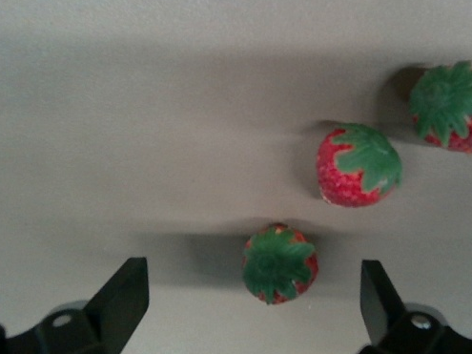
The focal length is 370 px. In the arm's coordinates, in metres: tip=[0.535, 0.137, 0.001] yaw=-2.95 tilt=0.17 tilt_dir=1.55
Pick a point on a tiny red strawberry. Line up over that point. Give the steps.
Tiny red strawberry: pixel (278, 259)
Spot straight below the gripper: (258, 268)
Error right in the image ≈ 0.010 m
Error up in the image ≈ 0.016 m
Image right, in the arm's axes = (cos(yaw), sin(yaw)) = (cos(-2.95), sin(-2.95)) = (-0.982, -0.190)
Image up, in the arm's axes = (-sin(yaw), cos(yaw)) = (0.190, -0.982)
Move = error right · image right + error up · image up = 0.010 · (-0.982, -0.190) + 0.016 · (0.190, -0.982) = (-0.007, -0.018) m
Target = tip + move = (0.535, 0.137) + (-0.007, -0.018) = (0.528, 0.119) m
Distance to move = √((-0.007)² + (-0.018)²) = 0.019 m
Lined up already (within 0.02 m)? 0.019 < 0.02, so yes
